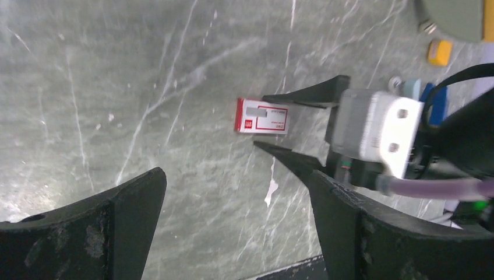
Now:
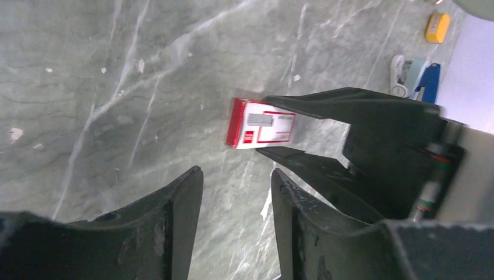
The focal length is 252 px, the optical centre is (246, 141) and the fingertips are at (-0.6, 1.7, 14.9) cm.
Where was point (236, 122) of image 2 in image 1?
[238, 114]
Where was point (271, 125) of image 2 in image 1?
[266, 116]
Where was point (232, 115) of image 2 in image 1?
[236, 113]
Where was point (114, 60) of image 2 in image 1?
[160, 80]
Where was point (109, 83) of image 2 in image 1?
[157, 93]
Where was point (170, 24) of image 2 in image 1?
[192, 60]
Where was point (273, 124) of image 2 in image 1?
[267, 116]
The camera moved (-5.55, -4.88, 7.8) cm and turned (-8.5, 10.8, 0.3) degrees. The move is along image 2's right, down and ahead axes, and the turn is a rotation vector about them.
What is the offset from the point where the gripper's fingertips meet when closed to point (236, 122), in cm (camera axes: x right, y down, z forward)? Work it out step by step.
In image 1: (238, 114)
Lens distortion: small
With the camera's turn undone = (238, 114) rotated by (8.5, -10.8, -0.3) degrees = (188, 74)
Shift in x = 188 − 236 = -48 px
Pixels from centre = 188 − 246 = -58 px
Depth = (focal length × move right − pixels from centre × move ahead) ÷ shift = (252 × (-5.55) − (-58) × 7.8) ÷ (-48) = (-1398.6 − (-452.4)) ÷ (-48) = -946.2 ÷ (-48) = 19.7 cm
Right of the camera = (x − centre x) × depth ÷ focal length = (236 − 246) × 19.7 ÷ 252 = -0.8 cm
Down from the camera = (y − centre y) × depth ÷ focal length = (122 − 141) × 19.7 ÷ 252 = -1.5 cm
Offset = (right, down, depth) − fingertips = (-0.8, -1.5, 19.7) − (-0.6, 1.7, 14.9) = (-0.2, -3.2, 4.8) cm
If I closed now, would that point be between the fingertips? no
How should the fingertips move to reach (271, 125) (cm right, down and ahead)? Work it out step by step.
In image 1: (266, 116)
Lens distortion: small
With the camera's turn undone = (266, 116) rotated by (8.5, -10.8, -0.3) degrees = (218, 77)
Shift in x = 218 − 271 = -53 px
Pixels from centre = 218 − 246 = -28 px
Depth = (focal length × move right − pixels from centre × move ahead) ÷ shift = (252 × (-5.55) − (-28) × 7.8) ÷ (-53) = (-1398.6 − (-218.4)) ÷ (-53) = -1180.2 ÷ (-53) = 22.3 cm
Right of the camera = (x − centre x) × depth ÷ focal length = (271 − 246) × 22.3 ÷ 252 = 2.2 cm
Down from the camera = (y − centre y) × depth ÷ focal length = (125 − 141) × 22.3 ÷ 252 = -1.4 cm
Offset = (right, down, depth) − fingertips = (2.2, -1.4, 22.3) − (-0.6, 1.7, 14.9) = (2.8, -3.1, 7.4) cm
If I closed now, would that point be between the fingertips? no
